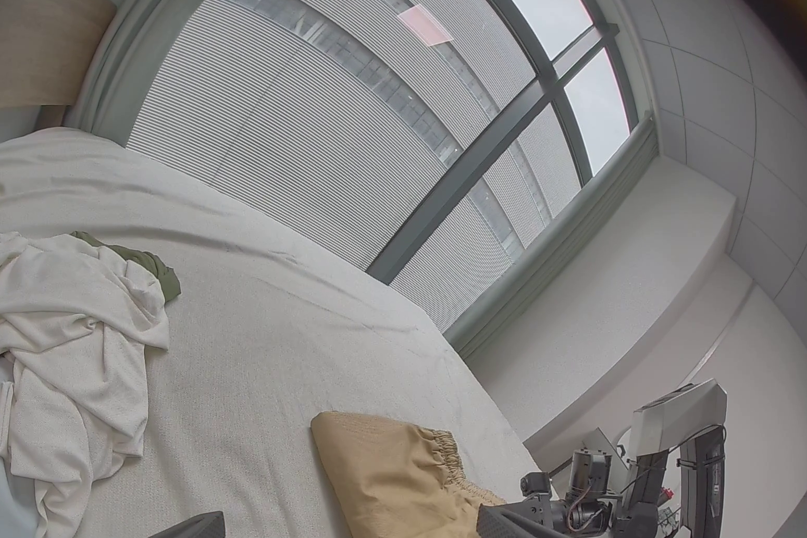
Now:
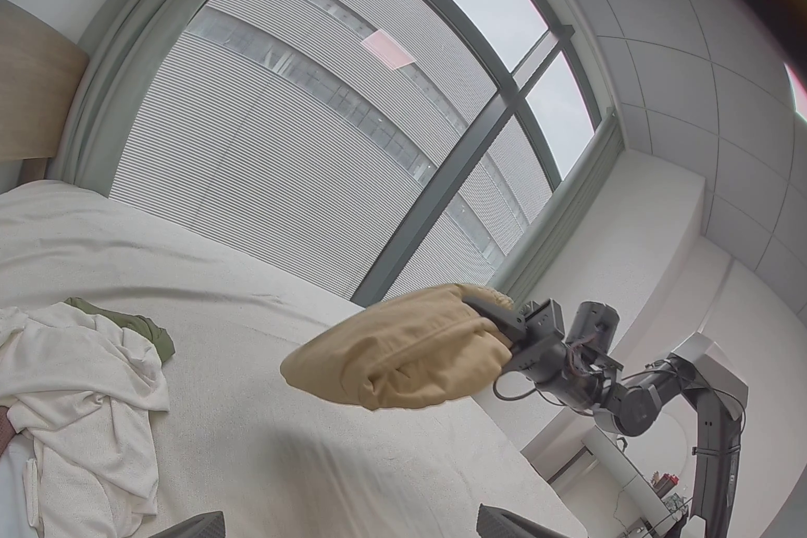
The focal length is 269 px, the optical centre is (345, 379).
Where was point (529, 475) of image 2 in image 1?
[530, 466]
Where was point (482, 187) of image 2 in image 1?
[508, 175]
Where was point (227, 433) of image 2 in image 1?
[229, 380]
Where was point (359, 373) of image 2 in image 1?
moved
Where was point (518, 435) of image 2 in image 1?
[523, 426]
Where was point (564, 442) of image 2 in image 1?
[566, 439]
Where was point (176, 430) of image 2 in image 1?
[173, 371]
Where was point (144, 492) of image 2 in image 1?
[128, 430]
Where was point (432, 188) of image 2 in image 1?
[456, 171]
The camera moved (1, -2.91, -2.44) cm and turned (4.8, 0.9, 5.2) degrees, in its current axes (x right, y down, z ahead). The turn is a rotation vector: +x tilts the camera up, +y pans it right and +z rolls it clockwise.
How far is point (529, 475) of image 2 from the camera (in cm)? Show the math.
Match in image 1: (530, 466)
Lens distortion: too large to triangulate
Estimated depth ~ 83.2 cm
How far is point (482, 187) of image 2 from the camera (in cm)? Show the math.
Match in image 1: (508, 175)
Lens distortion: too large to triangulate
Estimated depth ~ 123.3 cm
